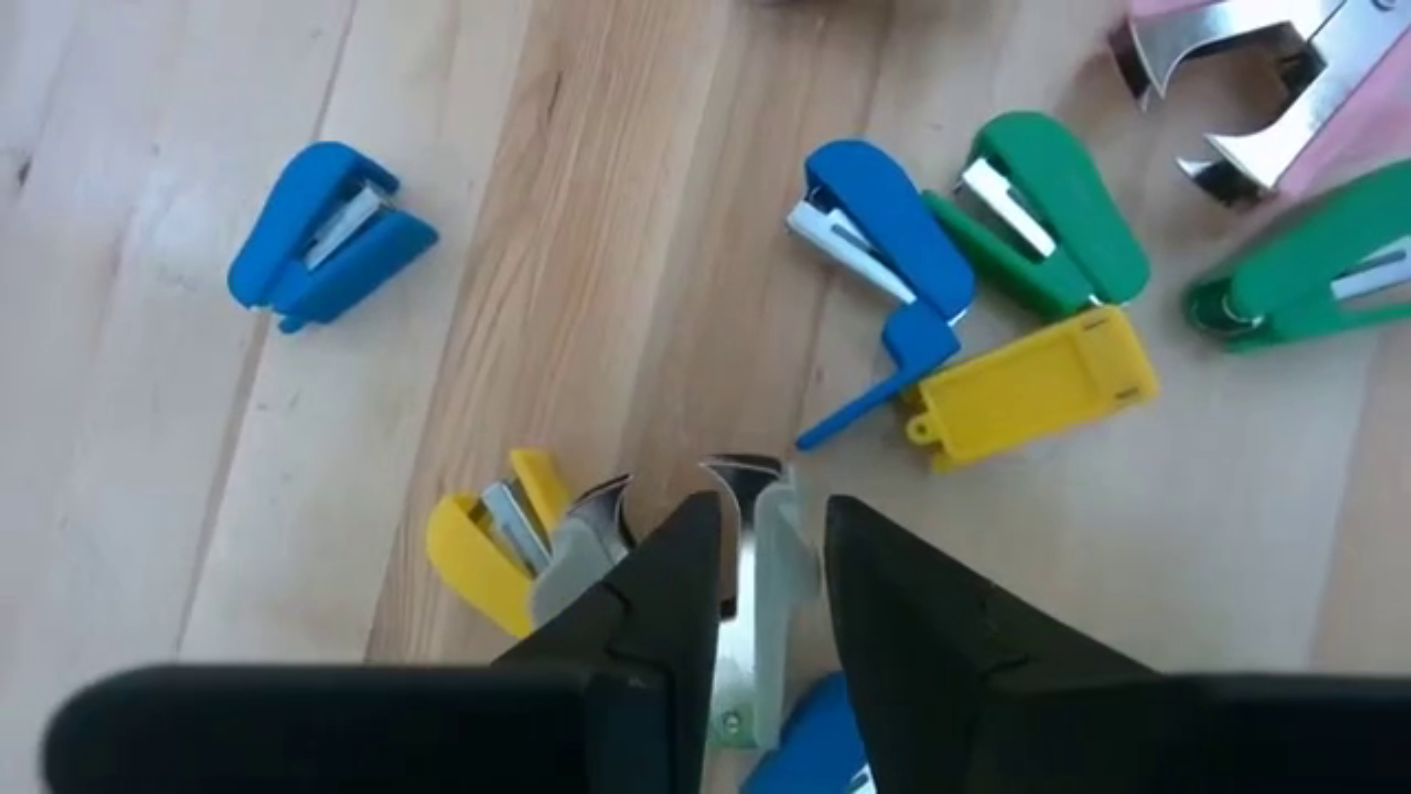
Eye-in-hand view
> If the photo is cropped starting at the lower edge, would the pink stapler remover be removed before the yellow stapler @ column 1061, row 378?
no
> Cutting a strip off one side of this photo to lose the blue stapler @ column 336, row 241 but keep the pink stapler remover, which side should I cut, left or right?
left
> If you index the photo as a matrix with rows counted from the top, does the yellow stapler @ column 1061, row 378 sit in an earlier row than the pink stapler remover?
no
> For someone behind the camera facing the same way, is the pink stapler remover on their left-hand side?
no
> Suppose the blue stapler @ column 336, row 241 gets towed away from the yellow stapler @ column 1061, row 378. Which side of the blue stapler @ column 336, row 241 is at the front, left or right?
left
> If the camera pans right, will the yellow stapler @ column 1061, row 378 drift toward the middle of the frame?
yes
